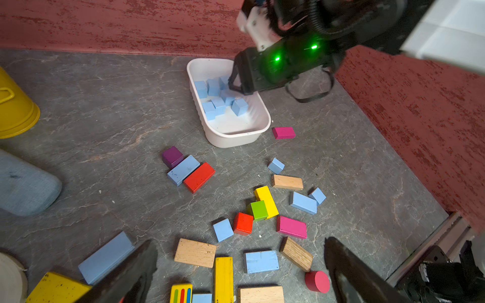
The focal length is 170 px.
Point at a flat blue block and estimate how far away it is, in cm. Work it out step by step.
Location: (260, 260)
Opposite edges: (245, 263), (278, 259)
Size in pixels = √((278 − 245)² + (263 − 259)²) = 33 px
True size ≈ 6.0 cm
Distance from the camera = focal length × true size / size in pixels = 170 × 6.0 / 33 = 30.9 cm
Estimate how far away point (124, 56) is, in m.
0.466
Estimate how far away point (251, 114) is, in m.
0.472
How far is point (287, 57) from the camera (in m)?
0.246
